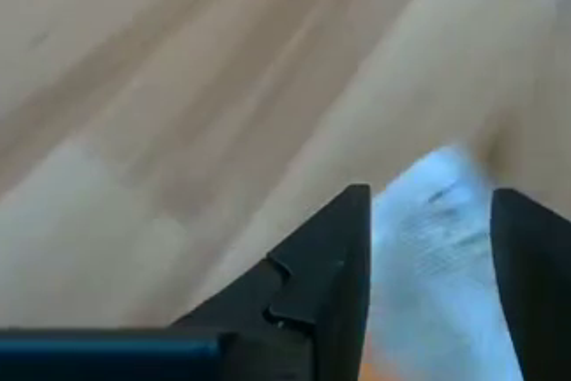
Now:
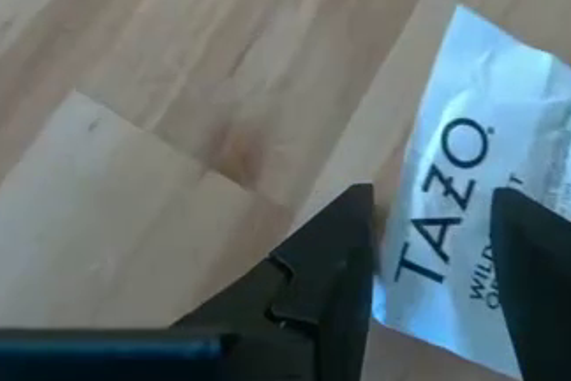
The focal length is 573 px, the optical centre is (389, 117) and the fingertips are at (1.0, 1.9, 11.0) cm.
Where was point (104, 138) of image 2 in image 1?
[85, 177]
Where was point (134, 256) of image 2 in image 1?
[93, 272]
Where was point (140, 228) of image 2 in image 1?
[101, 250]
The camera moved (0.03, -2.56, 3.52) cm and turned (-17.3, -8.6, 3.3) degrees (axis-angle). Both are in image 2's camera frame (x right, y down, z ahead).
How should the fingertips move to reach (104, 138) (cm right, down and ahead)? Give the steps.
Match in image 1: (85, 177)
Lens distortion: small
Without the rotation = (85, 177) rotated by (17.3, 8.6, -3.3) degrees = (185, 18)
Shift in y = 18 - 138 = -120 px
Pixels from centre = 18 - 117 = -99 px
Depth = (focal length × move down - pixels from centre × move ahead) / shift = (573 × (-2.56) - (-99) × 3.52) / (-120) = (-1466.88 - (-348.48)) / (-120) = -1118.4 / (-120) = 9.3 cm
Right of the camera = (x - centre x) × depth / focal length = (104 - 389) × 9.3 / 573 = -4.6 cm
Down from the camera = (y - centre y) × depth / focal length = (138 - 117) × 9.3 / 573 = 0.3 cm
Offset = (right, down, depth) - fingertips = (-4.6, 0.3, 9.3) - (1.0, 1.9, 11.0) = (-5.6, -1.6, -1.7) cm
Is that point where the fingertips would close? no
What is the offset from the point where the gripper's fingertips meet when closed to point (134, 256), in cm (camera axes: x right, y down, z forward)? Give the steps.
Match in image 1: (93, 272)
Lens distortion: small
Without the rotation = (93, 272) rotated by (17.3, 8.6, -3.3) degrees = (207, 104)
Shift in y = 104 - 256 = -152 px
Pixels from centre = 104 - 117 = -13 px
Depth = (focal length × move down - pixels from centre × move ahead) / shift = (573 × (-2.56) - (-13) × 3.52) / (-152) = (-1466.88 - (-45.76)) / (-152) = -1421.12 / (-152) = 9.3 cm
Right of the camera = (x - centre x) × depth / focal length = (134 - 389) × 9.3 / 573 = -4.1 cm
Down from the camera = (y - centre y) × depth / focal length = (256 - 117) × 9.3 / 573 = 2.3 cm
Offset = (right, down, depth) - fingertips = (-4.1, 2.3, 9.3) - (1.0, 1.9, 11.0) = (-5.1, 0.4, -1.7) cm
Is that point where the fingertips would close? no
